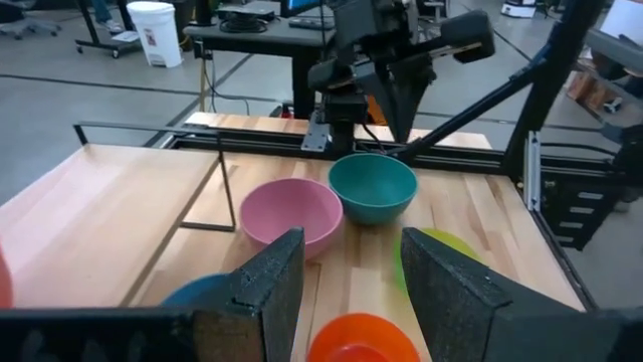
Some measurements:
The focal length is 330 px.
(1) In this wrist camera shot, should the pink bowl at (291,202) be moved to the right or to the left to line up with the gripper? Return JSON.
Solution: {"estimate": "right"}
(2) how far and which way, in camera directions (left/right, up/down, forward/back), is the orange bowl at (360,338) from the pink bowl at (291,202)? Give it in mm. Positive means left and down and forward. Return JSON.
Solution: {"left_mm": -95, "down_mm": 152, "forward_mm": -151}
